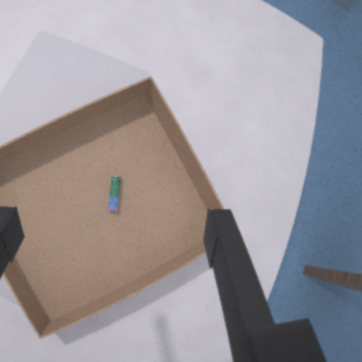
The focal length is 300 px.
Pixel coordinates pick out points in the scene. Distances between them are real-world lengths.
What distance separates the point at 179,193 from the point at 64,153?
184 millimetres

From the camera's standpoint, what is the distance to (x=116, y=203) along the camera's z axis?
412mm

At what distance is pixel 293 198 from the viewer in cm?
51.8

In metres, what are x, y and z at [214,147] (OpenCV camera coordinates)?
(0.055, -0.054, 0.484)

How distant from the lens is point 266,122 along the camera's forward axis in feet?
1.710

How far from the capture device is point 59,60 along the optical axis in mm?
427

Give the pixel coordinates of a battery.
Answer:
(114, 193)

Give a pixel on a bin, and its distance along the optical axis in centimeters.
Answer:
(72, 197), 40.8 centimeters

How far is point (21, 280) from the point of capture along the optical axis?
14.31 inches

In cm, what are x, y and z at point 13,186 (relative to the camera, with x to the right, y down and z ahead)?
(-24.4, 1.1, 38.4)

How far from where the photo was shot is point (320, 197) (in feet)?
5.171

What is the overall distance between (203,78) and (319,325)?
1.643 meters

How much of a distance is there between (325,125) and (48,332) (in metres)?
1.782

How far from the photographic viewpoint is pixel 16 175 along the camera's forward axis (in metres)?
0.387

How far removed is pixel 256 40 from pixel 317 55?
0.168 metres

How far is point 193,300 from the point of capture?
44.4cm
